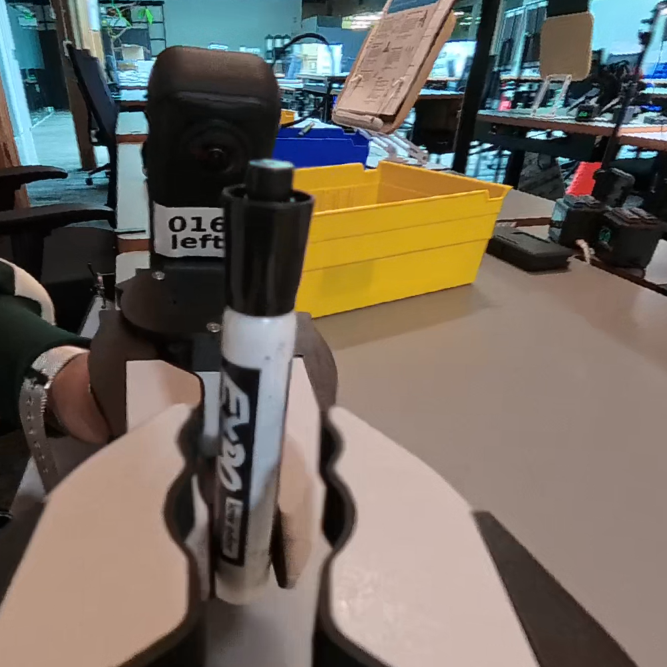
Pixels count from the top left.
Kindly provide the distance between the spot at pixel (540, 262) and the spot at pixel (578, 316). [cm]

~13.5 cm

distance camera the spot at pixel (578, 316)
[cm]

59.3 cm or so.

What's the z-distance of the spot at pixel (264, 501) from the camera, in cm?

It's about 14.1 cm away.

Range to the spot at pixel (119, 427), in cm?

16.8 cm.

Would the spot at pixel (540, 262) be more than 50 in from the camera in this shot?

nope

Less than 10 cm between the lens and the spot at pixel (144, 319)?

nope

